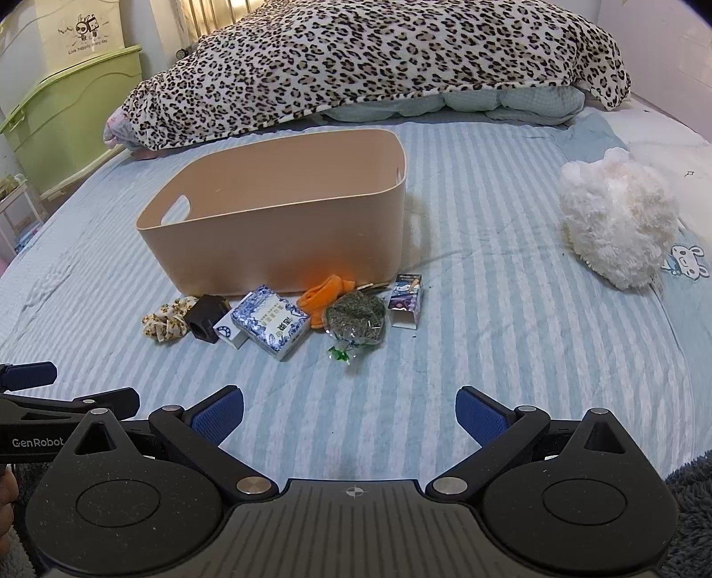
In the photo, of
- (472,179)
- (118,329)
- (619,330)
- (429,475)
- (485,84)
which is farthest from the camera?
(485,84)

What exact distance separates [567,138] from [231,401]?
827 mm

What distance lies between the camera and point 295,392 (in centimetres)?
27.7

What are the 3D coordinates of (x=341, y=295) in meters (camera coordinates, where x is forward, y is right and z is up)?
(0.313, -0.012, 0.017)

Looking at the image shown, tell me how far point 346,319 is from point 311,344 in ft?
0.146

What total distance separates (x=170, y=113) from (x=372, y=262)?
2.800 feet

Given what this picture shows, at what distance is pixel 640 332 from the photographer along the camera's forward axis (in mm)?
253

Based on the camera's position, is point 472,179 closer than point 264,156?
No

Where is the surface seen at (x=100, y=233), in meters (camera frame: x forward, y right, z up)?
(0.554, -0.552, 0.173)

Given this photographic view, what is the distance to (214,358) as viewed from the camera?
30.9 centimetres

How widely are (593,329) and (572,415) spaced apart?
3.98 inches

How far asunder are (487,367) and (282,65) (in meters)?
0.777

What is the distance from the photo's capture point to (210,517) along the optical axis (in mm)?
46

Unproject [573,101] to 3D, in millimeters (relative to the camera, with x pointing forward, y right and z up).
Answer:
(571, 550, 531)

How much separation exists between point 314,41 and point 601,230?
70.8 cm

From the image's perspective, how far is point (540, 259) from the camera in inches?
13.33

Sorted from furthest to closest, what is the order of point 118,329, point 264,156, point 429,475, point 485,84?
point 485,84 → point 264,156 → point 118,329 → point 429,475

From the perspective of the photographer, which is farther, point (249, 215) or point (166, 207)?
point (166, 207)

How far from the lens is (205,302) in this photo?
0.327 metres

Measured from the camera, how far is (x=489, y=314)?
30.2cm

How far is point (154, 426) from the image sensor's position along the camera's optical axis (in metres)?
0.077

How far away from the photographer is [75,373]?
0.313 meters

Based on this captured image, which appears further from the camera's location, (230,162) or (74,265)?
(74,265)
